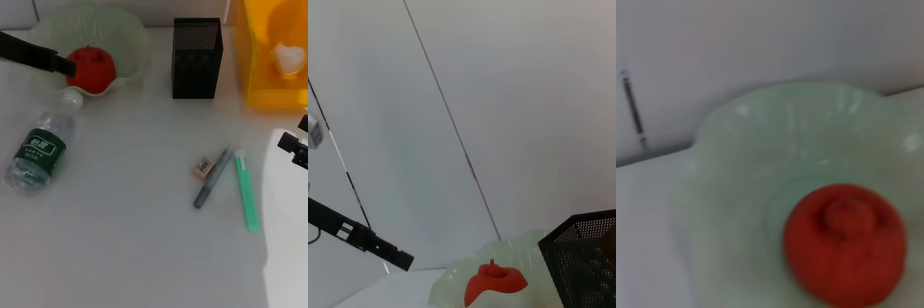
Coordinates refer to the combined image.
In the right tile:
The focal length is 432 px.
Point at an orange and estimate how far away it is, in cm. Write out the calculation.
Location: (846, 244)
Opposite edges: (784, 246), (905, 246)
Size in pixels = 905 - 784 = 121 px
Physical size ≈ 8.2 cm
Distance from the camera = focal length × physical size / size in pixels = 432 × 8.2 / 121 = 29.3 cm
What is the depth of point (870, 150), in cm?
37.7
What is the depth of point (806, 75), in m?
0.38
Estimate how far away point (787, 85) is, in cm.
36.4
